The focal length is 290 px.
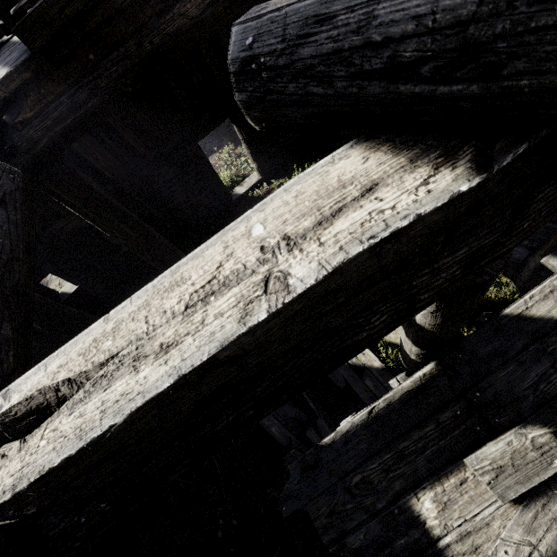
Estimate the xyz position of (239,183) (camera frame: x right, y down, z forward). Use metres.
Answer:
(-1.32, -3.18, 9.56)

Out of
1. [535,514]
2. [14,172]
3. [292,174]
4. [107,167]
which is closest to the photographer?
[14,172]

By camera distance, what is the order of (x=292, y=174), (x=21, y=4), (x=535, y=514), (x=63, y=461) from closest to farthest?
1. (x=63, y=461)
2. (x=535, y=514)
3. (x=21, y=4)
4. (x=292, y=174)

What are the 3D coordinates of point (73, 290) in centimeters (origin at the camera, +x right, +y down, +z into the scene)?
(-608, 34, 852)

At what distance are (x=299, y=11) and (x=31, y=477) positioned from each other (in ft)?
5.46

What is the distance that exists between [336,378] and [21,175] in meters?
5.41

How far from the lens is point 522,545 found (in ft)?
8.02

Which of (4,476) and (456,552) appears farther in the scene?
(456,552)

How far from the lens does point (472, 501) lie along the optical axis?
273 cm

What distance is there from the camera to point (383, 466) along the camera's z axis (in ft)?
10.1

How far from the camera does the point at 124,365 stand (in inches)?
36.9

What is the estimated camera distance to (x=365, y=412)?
3320mm

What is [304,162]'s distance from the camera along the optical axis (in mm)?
9094

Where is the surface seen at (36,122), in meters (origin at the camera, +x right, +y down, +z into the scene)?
(-2.82, -1.82, 3.32)

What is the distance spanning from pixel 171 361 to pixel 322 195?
730 millimetres

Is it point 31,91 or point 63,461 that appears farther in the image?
point 31,91

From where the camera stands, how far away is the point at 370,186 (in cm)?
93

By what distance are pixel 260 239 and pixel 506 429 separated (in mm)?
3387

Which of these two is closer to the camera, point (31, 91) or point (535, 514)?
point (535, 514)

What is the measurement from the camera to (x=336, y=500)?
309cm

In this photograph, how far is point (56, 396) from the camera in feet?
3.40

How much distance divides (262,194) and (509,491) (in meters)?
8.14

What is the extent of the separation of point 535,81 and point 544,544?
141 inches
